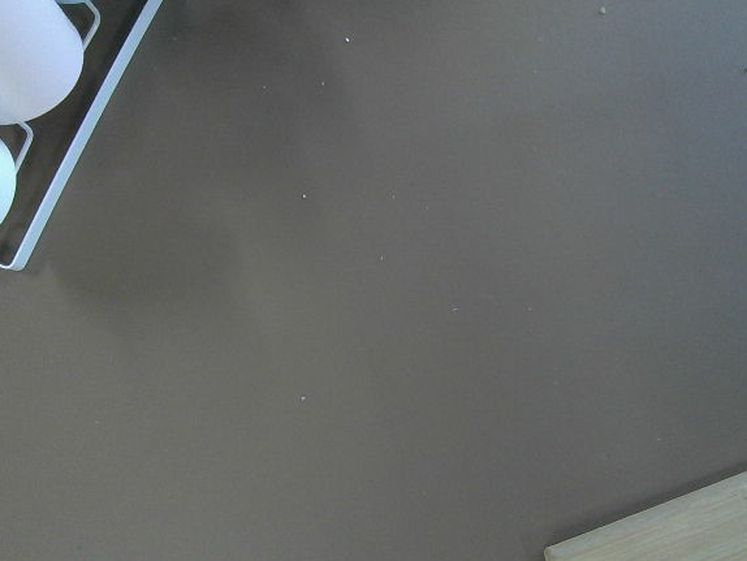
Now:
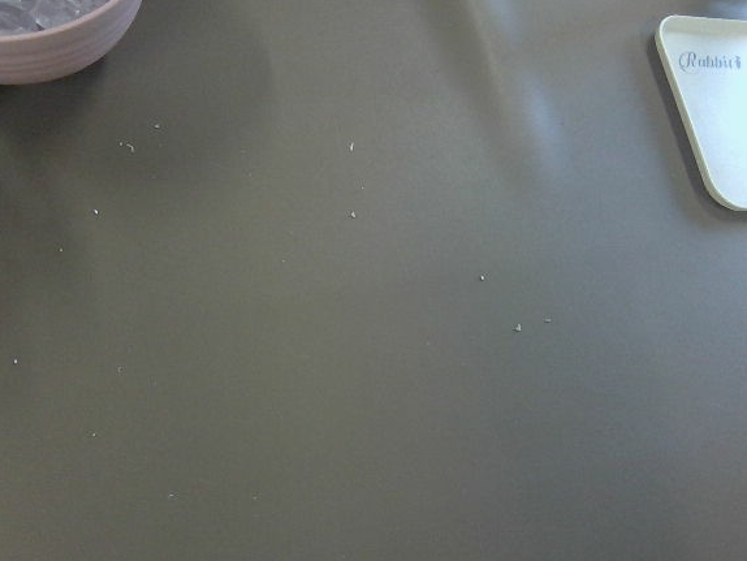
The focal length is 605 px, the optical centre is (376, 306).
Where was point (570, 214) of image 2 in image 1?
out of view
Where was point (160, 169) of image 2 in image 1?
out of view
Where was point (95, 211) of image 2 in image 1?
[346, 39]
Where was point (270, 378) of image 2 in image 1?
[531, 194]
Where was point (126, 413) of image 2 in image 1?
[406, 236]
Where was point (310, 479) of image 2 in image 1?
[578, 289]
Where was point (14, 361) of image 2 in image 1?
[303, 195]
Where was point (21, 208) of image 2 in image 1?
[279, 45]
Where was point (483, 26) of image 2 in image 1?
out of view
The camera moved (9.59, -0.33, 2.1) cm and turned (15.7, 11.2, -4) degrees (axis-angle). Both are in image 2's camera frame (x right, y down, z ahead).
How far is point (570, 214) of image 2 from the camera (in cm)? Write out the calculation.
Same point in image 1: out of view, so can't triangulate
Depth by eye ≈ 52.4 cm
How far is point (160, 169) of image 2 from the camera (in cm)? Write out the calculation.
Same point in image 1: out of view, so can't triangulate
Depth by eye ≈ 43.3 cm
